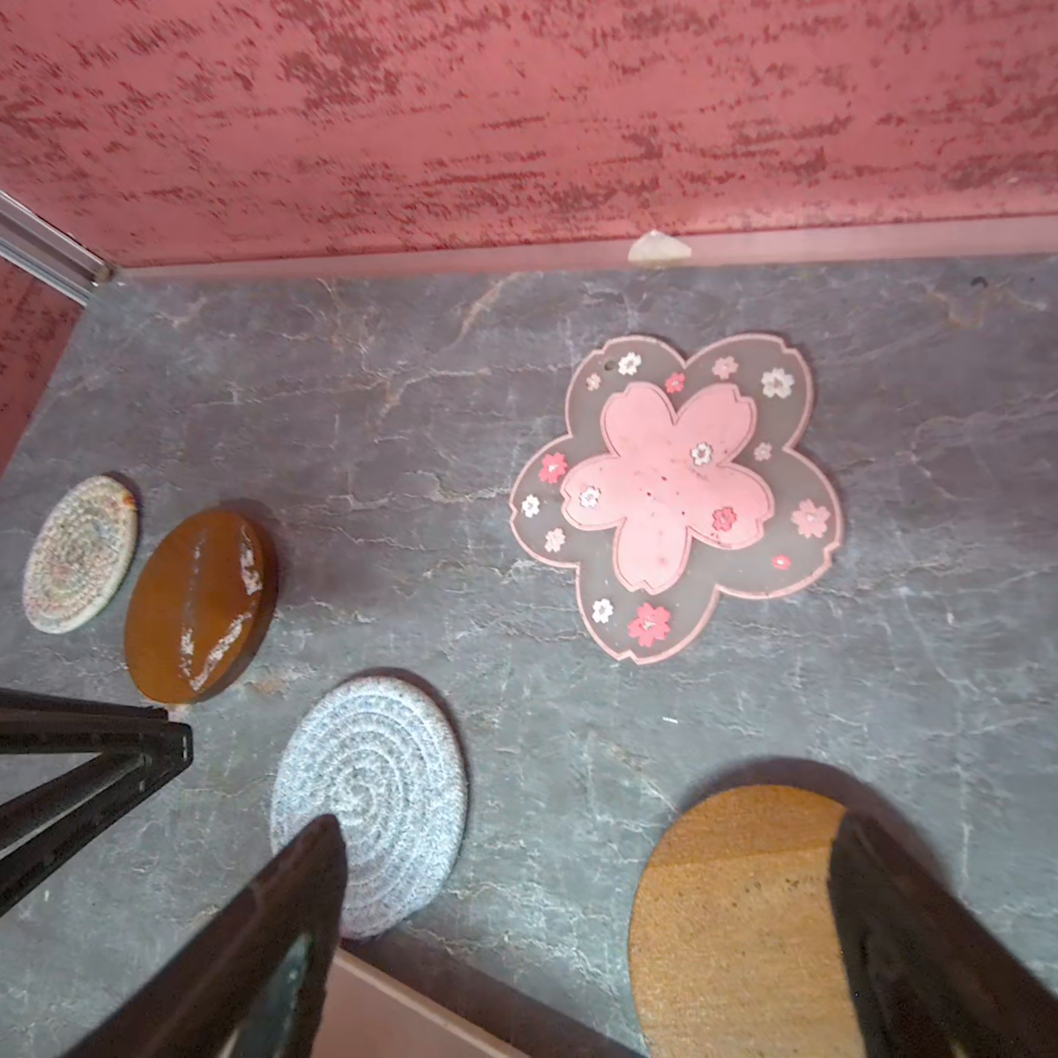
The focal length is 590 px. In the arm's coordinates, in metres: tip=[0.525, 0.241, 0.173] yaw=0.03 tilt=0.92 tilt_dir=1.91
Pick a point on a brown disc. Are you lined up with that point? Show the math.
Brown disc: pixel (198, 614)
Going straight down, the gripper lands at: (723, 816)
Gap right in the picture: about -0.294 m
Gap up in the picture: about 0.093 m
Picture right, in the arm's axes = (cos(yaw), sin(yaw)) = (cos(0.03), sin(0.03)) = (1.000, 0.030)
Picture up, in the arm's axes = (-sin(yaw), cos(yaw)) = (-0.030, 1.000)
Move = gap right * picture right + gap up * picture up = -0.294 * (1.000, 0.030) + 0.093 * (-0.030, 1.000) = (-0.297, 0.084) m
Goal = tip + move = (0.525, 0.241) + (-0.297, 0.084) = (0.228, 0.325) m
Length of the move = sqrt((-0.297)^2 + 0.084^2) = 0.309 m
Lined up (within 0.02 m)? 0.309 >= 0.02, so no
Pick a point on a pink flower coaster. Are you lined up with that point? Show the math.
Pink flower coaster: pixel (674, 497)
Going straight down, the gripper lands at: (723, 816)
Gap right in the picture: about -0.012 m
Gap up in the picture: about 0.124 m
Picture right, in the arm's axes = (cos(yaw), sin(yaw)) = (cos(0.03), sin(0.03)) = (1.000, 0.030)
Picture up, in the arm's axes = (-sin(yaw), cos(yaw)) = (-0.030, 1.000)
Move = gap right * picture right + gap up * picture up = -0.012 * (1.000, 0.030) + 0.124 * (-0.030, 1.000) = (-0.016, 0.124) m
Goal = tip + move = (0.525, 0.241) + (-0.016, 0.124) = (0.509, 0.365) m
Length of the move = sqrt((-0.016)^2 + 0.124^2) = 0.125 m
Lined up (within 0.02 m)? 0.125 >= 0.02, so no
